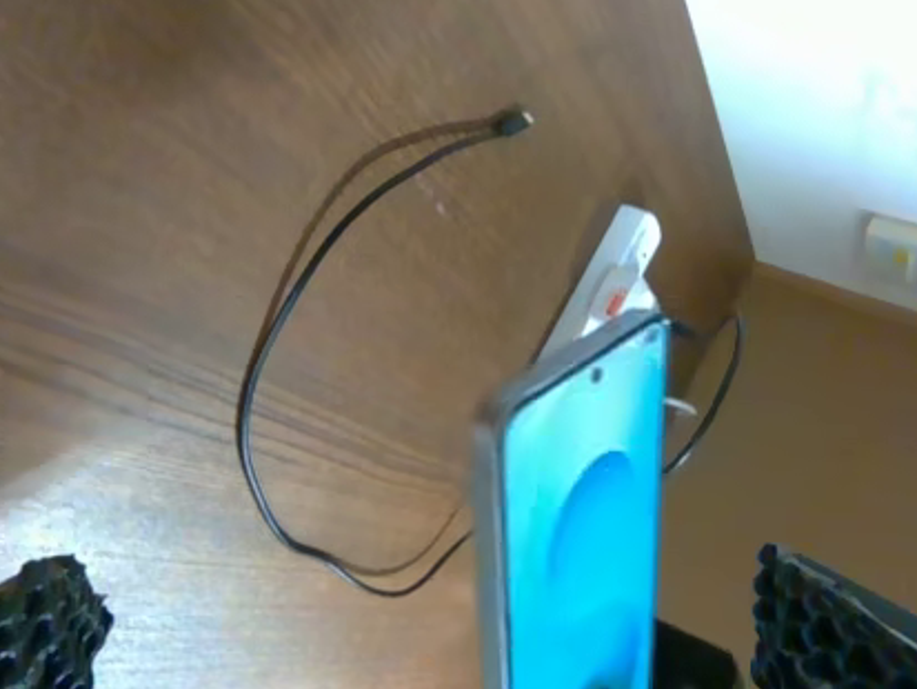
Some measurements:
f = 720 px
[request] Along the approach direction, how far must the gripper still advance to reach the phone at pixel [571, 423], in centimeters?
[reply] 5.6 centimeters
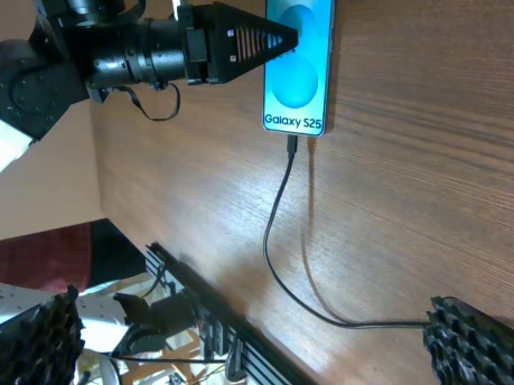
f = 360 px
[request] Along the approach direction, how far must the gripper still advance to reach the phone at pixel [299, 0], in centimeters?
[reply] 31.5 centimeters
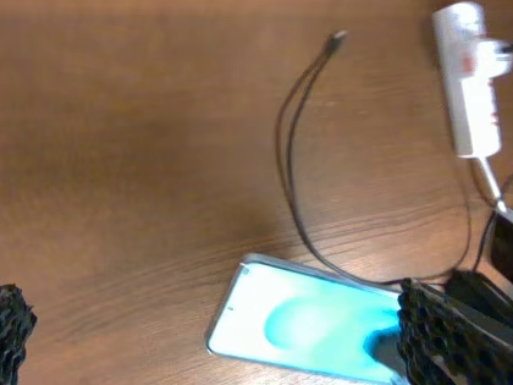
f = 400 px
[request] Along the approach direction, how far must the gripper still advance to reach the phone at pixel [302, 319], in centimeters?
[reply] 9.3 centimeters
